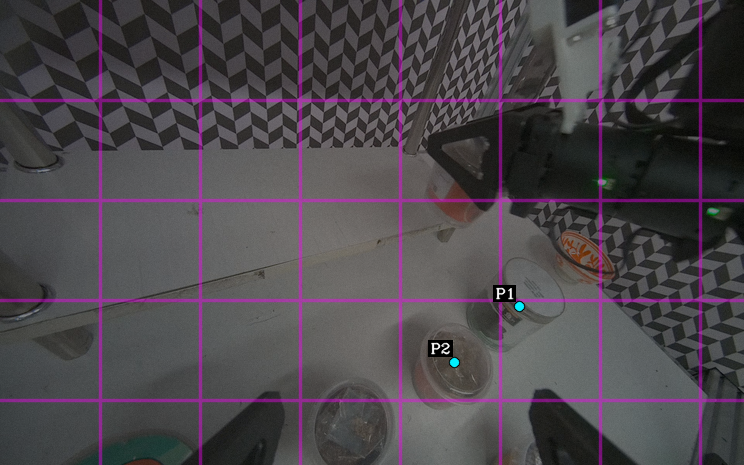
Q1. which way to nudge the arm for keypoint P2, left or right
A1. right

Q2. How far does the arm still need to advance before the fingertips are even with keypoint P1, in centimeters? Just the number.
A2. 18.2

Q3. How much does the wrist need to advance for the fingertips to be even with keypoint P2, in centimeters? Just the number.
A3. 12.9

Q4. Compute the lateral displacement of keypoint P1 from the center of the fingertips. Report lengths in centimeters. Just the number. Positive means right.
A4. 14.6

